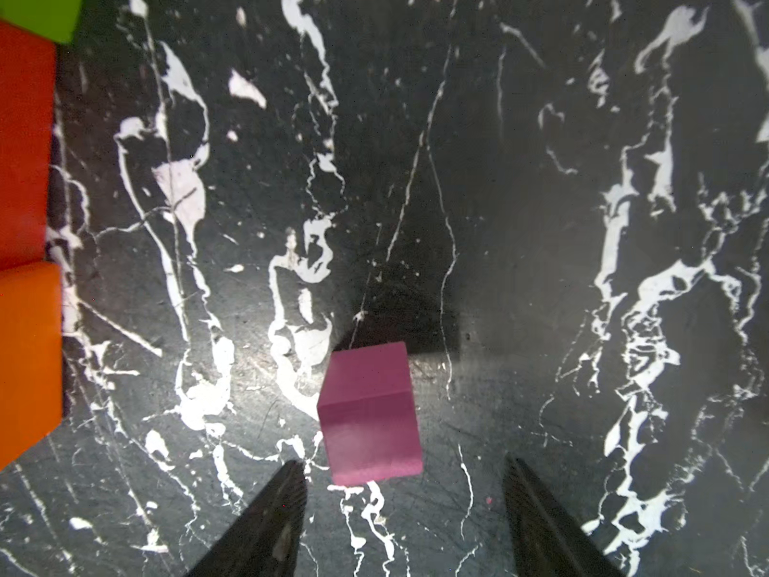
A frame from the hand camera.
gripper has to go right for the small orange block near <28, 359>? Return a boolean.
false
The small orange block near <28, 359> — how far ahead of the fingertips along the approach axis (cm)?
2.0 cm along the approach axis.
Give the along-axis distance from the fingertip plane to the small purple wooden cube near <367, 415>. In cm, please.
It's 0.9 cm.
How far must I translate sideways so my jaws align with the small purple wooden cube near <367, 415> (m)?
Maybe 0.017 m left.
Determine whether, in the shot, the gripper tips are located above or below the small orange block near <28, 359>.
In the shot, the gripper tips are below the small orange block near <28, 359>.
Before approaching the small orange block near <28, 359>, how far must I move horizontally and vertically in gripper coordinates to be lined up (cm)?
Shift 12.6 cm left and 2.4 cm up.
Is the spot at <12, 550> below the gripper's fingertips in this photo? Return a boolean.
True.
